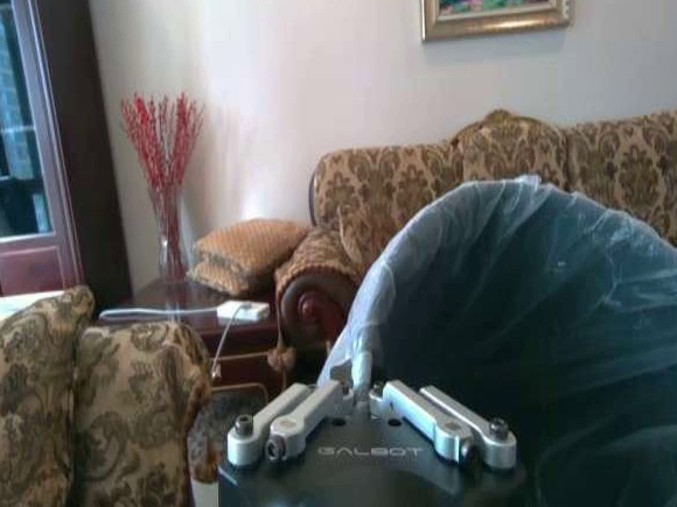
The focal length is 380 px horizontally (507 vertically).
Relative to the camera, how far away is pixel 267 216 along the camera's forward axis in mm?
2208

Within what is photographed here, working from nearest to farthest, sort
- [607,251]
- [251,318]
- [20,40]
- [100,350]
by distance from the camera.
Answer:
1. [607,251]
2. [100,350]
3. [251,318]
4. [20,40]

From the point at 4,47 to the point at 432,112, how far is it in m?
2.10

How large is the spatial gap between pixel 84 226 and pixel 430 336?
210.7cm

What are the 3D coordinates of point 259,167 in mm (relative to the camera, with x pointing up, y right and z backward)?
(373, -454, -2172)

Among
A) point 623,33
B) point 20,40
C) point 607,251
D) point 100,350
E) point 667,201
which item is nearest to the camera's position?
point 607,251

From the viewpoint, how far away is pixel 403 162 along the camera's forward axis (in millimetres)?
1891

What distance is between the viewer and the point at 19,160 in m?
1.79

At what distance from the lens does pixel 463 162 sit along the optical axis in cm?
191.2

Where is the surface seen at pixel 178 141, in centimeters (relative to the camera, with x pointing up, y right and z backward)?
(45.5, -86.9, -203.9)

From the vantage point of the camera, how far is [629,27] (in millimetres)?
2079

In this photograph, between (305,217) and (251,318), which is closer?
(251,318)

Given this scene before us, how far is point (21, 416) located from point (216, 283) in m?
1.06

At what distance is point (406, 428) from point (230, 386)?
1.37m

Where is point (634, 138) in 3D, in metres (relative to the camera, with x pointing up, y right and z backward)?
(0.427, 1.458, -1.858)

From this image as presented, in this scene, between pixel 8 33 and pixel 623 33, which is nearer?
pixel 8 33

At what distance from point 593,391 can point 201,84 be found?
2.23 m

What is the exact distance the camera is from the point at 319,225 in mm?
1905

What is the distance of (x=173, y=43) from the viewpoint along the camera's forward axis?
6.837 feet

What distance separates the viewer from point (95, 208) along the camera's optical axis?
77.00 inches

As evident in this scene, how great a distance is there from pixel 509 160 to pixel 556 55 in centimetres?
64.4

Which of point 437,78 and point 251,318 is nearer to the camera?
point 251,318

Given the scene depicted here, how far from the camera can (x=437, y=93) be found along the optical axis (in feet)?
6.97
